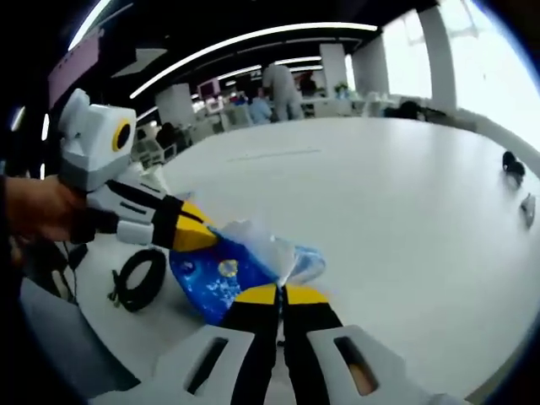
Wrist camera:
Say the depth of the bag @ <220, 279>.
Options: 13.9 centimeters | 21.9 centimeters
13.9 centimeters
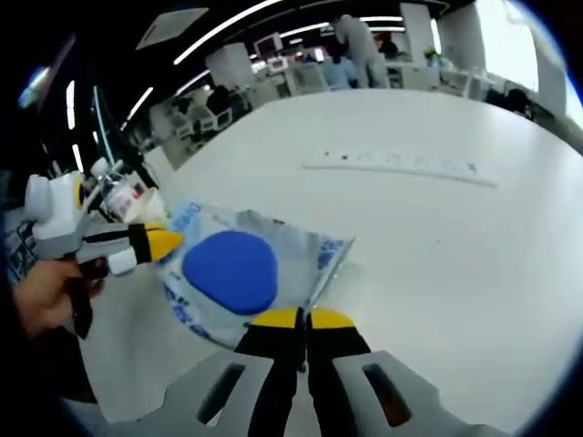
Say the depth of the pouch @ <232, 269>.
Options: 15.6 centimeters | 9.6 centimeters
15.6 centimeters
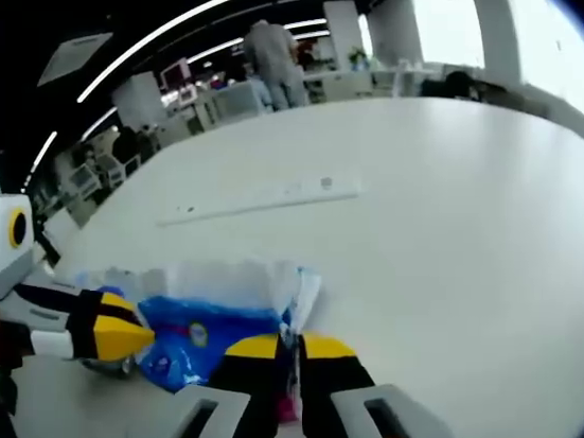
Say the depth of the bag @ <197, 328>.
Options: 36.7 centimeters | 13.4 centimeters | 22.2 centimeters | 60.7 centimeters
13.4 centimeters
